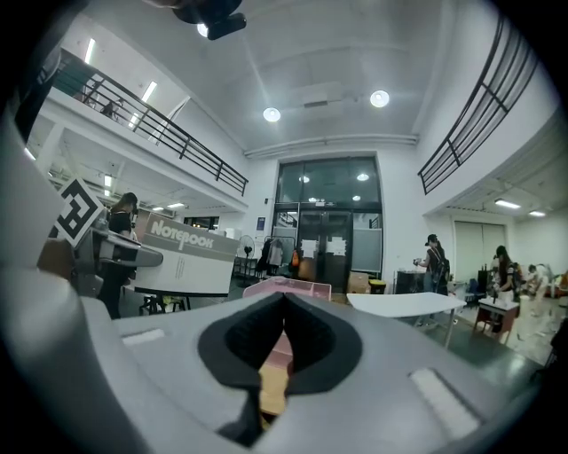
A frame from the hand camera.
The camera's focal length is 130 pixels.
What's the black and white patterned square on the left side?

It's a fiducial marker tag.

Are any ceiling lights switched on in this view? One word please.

Yes

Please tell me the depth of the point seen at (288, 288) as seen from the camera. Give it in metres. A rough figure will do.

0.7

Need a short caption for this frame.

Gripper view of a two-level indoor workspace

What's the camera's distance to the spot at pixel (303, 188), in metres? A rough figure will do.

4.6

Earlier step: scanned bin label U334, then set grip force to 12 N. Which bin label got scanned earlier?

Bin label U334

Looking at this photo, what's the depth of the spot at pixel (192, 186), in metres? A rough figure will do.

2.9

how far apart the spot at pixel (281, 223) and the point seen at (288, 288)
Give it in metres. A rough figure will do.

3.9

